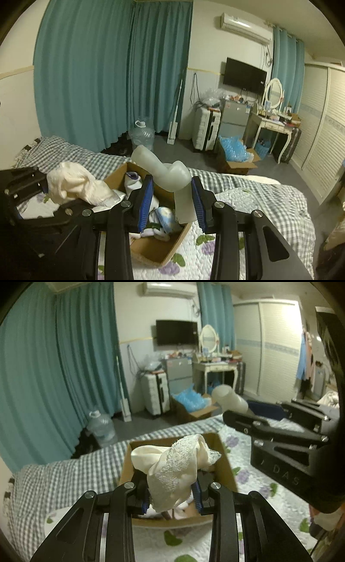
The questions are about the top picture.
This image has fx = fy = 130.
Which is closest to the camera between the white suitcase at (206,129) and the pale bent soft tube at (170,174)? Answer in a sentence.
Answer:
The nearer one is the pale bent soft tube.
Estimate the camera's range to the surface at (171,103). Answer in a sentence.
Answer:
Its depth is about 6.7 ft.
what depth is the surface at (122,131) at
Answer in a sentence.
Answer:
It's about 6.6 ft away.
